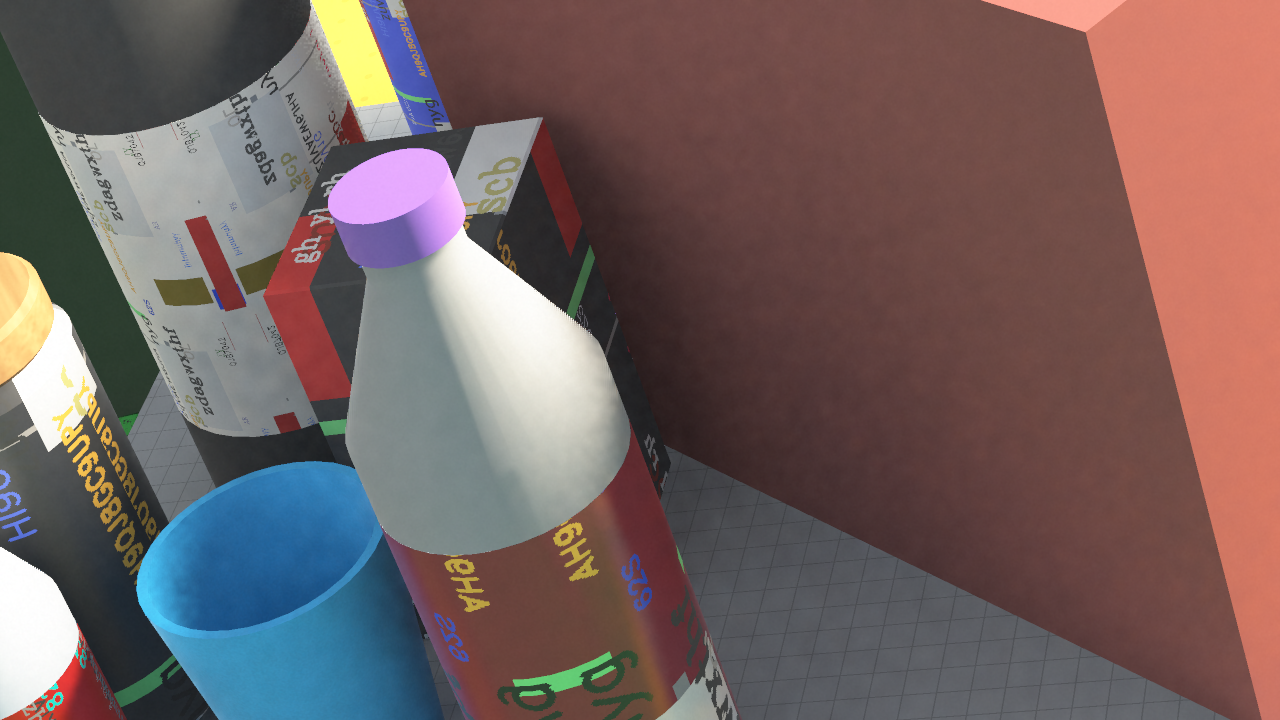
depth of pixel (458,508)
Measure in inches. 32.2
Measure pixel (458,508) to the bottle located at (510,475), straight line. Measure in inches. 0.6
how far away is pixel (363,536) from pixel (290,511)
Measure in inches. 0.9
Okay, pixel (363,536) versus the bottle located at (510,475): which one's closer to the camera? bottle located at (510,475)
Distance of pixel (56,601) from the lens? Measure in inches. 36.4
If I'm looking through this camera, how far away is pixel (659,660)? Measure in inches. 33.9
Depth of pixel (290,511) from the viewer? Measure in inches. 37.5
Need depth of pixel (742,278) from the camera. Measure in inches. 37.5
